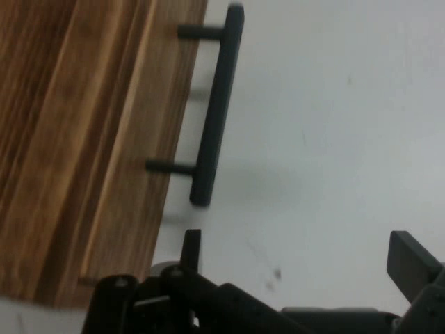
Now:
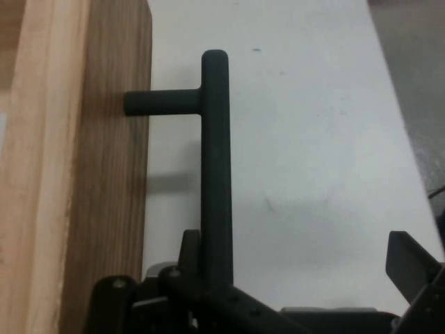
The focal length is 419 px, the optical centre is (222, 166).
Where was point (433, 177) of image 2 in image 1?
out of view
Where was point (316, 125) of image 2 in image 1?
out of view
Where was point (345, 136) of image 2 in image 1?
out of view
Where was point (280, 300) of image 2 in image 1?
out of view
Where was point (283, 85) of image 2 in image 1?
out of view
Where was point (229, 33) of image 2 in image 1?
out of view
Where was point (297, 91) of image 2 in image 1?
out of view
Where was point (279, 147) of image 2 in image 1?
out of view
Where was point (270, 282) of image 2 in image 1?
out of view
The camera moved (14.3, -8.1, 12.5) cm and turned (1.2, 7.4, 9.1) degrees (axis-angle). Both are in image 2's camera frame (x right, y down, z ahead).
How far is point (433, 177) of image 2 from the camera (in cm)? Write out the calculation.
In image 1: out of view, so can't triangulate
Depth ≈ 87.0 cm
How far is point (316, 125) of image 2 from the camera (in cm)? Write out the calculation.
In image 1: out of view, so can't triangulate
Depth ≈ 27.8 cm
